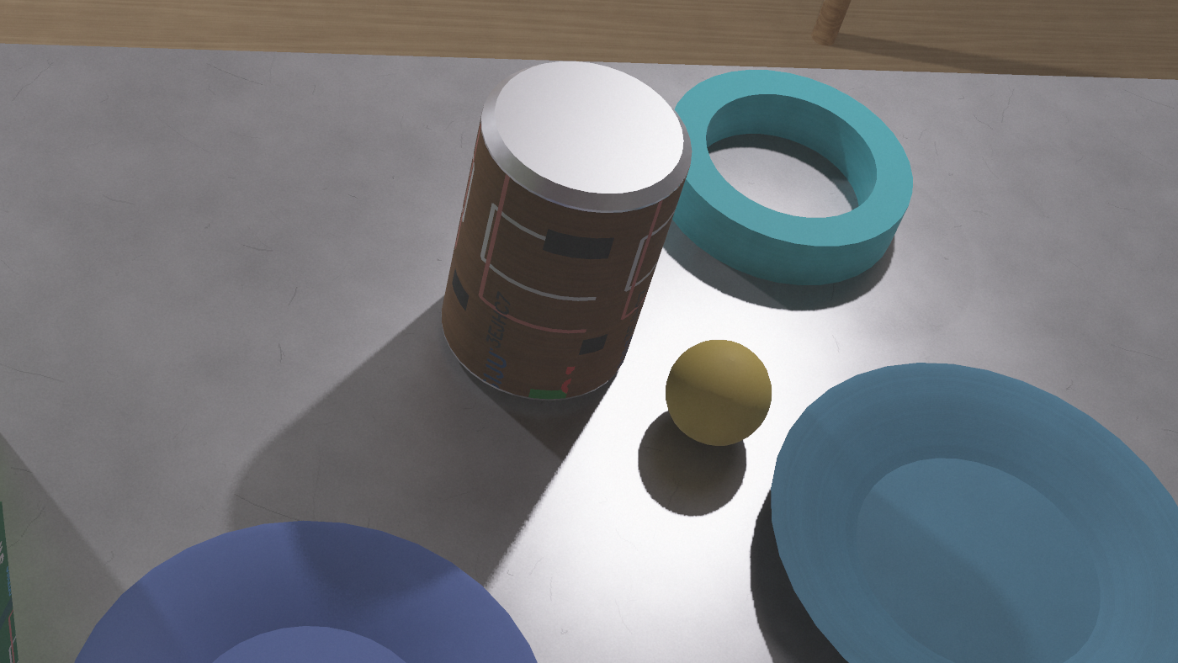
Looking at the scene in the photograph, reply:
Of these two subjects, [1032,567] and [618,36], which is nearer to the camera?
[1032,567]

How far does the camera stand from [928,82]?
2.664 feet

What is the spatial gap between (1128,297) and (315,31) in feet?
3.819

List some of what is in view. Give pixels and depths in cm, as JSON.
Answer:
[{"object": "ball", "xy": [719, 392], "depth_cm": 60.9}]

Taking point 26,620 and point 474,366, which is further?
point 474,366

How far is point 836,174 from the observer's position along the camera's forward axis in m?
0.754

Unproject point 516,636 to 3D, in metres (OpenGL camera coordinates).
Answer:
(-0.024, -0.099, -0.548)

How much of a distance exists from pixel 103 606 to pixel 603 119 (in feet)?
0.761

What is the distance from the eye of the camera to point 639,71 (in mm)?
774

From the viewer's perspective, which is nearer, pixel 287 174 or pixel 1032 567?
pixel 1032 567

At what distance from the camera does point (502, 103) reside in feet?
1.882

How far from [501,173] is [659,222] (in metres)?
0.058

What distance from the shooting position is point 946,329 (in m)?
0.704

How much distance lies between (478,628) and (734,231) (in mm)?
218

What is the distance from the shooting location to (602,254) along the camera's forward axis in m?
0.572

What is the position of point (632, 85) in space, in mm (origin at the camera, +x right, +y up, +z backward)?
(15, 87, -594)

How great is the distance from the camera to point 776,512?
600 mm

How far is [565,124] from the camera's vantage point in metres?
0.573
